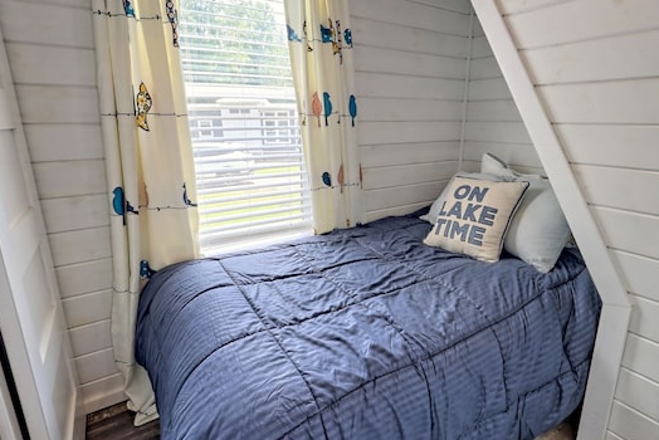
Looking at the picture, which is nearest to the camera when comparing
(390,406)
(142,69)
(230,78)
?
(390,406)

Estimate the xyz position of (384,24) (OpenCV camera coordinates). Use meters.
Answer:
(0.32, -1.11, 2.11)

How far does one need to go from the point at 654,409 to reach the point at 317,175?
1.68m

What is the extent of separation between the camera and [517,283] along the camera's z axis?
1452 millimetres

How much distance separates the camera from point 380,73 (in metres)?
2.16

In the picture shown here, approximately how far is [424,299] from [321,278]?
433 millimetres

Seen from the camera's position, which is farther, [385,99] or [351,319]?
[385,99]

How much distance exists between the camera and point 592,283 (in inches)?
59.2

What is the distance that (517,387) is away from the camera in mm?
1300

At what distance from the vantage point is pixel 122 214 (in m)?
1.59

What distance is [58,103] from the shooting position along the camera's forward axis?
148cm

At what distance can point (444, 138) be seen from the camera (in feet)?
8.23

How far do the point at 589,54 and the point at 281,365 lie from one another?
1279 mm

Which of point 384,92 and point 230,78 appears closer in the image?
point 230,78

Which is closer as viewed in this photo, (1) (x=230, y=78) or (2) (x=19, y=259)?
(2) (x=19, y=259)

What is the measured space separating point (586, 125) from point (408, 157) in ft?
4.12

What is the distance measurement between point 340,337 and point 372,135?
1382 millimetres

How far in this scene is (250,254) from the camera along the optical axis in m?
1.81

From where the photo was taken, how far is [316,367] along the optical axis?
1028 mm

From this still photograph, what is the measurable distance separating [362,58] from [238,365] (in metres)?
1.71

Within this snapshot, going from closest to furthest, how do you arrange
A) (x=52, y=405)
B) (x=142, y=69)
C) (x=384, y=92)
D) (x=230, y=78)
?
(x=52, y=405)
(x=142, y=69)
(x=230, y=78)
(x=384, y=92)

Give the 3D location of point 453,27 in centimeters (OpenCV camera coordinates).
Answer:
(80, -124, 236)

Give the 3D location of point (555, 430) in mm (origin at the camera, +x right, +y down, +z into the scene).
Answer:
(980, 913, 1571)
